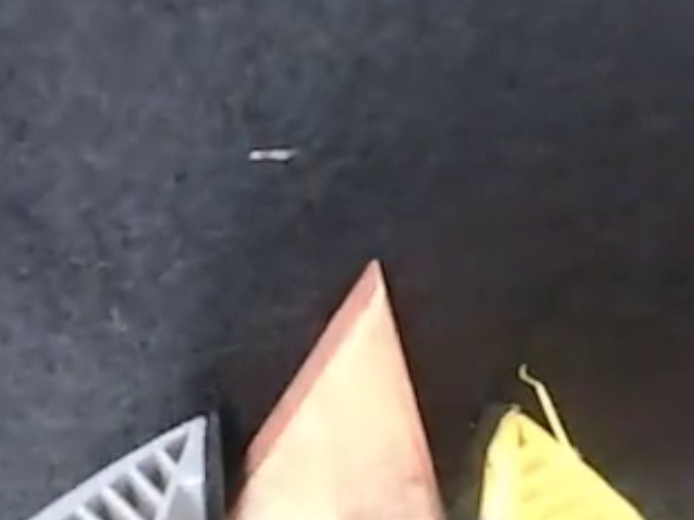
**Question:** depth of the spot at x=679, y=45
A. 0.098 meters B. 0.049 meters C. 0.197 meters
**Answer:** A

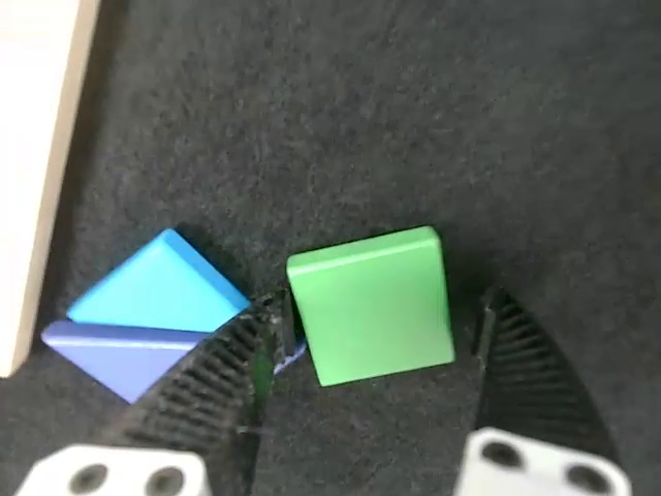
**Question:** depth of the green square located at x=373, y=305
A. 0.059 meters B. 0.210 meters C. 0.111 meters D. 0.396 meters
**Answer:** C

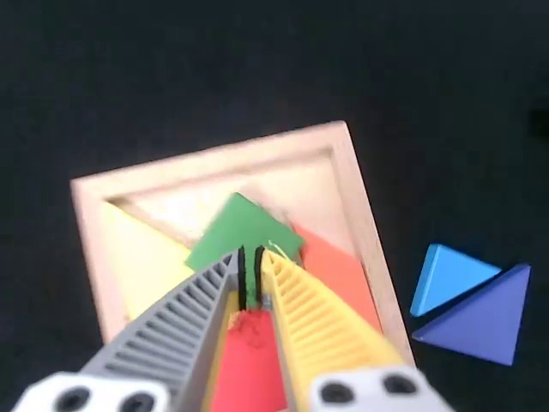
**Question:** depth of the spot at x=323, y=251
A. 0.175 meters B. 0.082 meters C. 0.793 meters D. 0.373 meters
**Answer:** A

